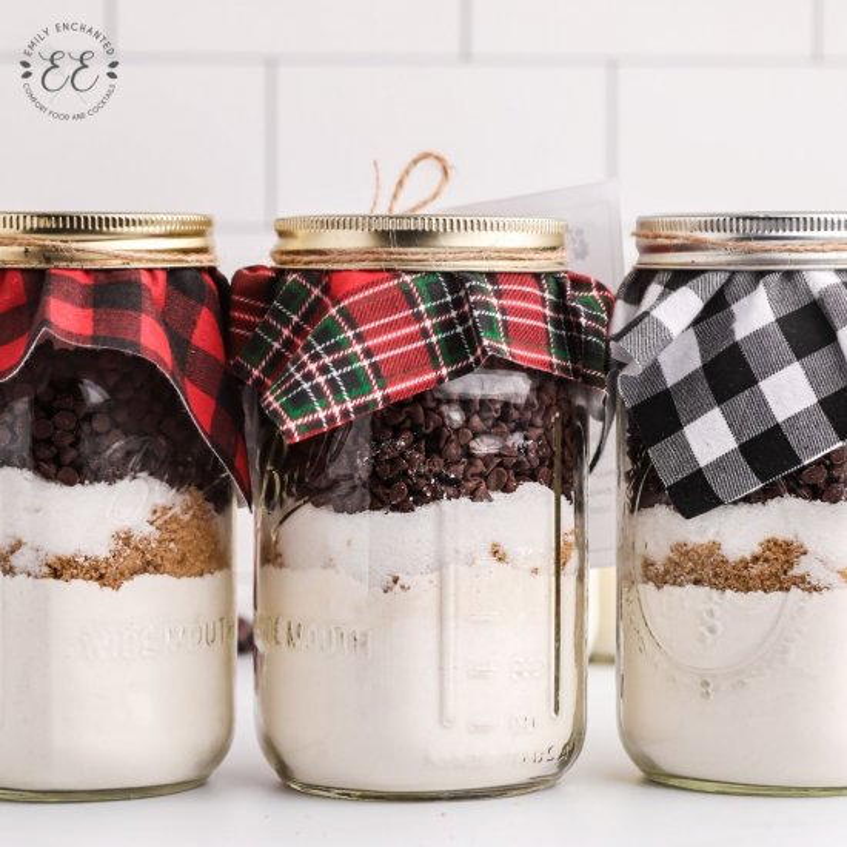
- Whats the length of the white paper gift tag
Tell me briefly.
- Around 133mm long.
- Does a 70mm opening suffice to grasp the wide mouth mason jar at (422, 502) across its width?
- no
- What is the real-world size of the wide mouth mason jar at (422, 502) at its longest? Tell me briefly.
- Roughly 171mm at its longest.
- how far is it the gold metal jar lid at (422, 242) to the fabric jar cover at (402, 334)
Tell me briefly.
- The distance is about 28mm.
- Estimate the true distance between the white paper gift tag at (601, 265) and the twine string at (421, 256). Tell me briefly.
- approx 154mm
